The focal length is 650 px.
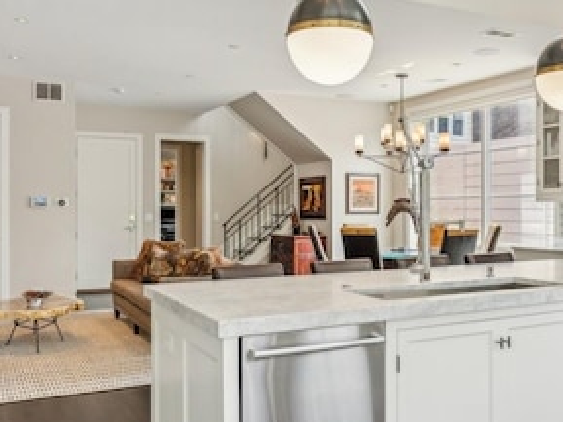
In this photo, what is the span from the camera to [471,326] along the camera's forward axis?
271 cm

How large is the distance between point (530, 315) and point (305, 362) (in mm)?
1143

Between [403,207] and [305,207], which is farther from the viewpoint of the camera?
[305,207]

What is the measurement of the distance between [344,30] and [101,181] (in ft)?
26.6

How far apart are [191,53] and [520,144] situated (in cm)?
402

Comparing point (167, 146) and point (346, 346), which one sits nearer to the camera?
point (346, 346)

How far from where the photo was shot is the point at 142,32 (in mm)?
5901

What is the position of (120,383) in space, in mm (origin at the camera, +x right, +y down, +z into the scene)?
(-1173, 1274, 4871)

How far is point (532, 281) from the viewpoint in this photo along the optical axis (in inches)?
128

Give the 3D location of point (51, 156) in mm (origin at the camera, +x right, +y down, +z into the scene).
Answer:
(-2787, -674, 8144)

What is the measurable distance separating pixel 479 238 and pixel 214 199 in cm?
487

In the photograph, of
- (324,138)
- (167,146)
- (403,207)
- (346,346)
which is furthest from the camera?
(167,146)

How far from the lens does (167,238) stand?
11496 mm

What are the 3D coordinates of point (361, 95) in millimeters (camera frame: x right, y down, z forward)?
(1149, -1629, 9031)

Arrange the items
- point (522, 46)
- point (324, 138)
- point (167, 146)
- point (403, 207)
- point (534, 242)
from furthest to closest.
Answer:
1. point (167, 146)
2. point (324, 138)
3. point (534, 242)
4. point (522, 46)
5. point (403, 207)

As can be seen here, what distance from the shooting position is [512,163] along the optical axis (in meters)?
7.79

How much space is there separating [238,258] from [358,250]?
3238mm

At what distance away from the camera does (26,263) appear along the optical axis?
808 centimetres

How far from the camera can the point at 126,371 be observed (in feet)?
17.0

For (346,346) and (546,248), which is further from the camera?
(546,248)

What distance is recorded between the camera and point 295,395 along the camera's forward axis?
2390 mm

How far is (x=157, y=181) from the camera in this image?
10554 millimetres

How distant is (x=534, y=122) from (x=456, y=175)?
1.93 m
